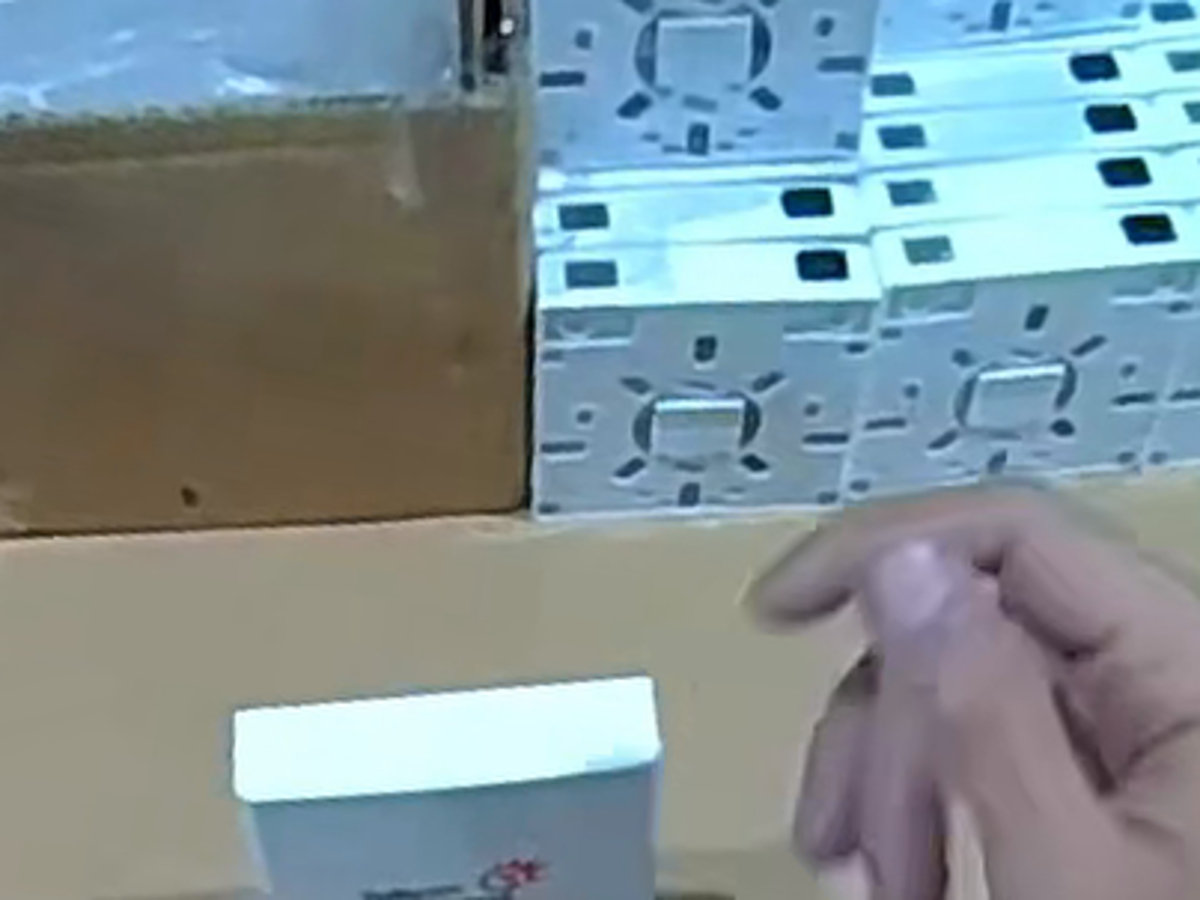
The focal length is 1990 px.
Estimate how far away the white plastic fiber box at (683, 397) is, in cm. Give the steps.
Endpoints: (532, 379), (864, 379)
Physical size ≈ 8.7 cm
Size in the image = 864 - 532 = 332 px
Depth = focal length · physical size / size in the image = 1990 · 8.7 / 332 = 52.1 cm
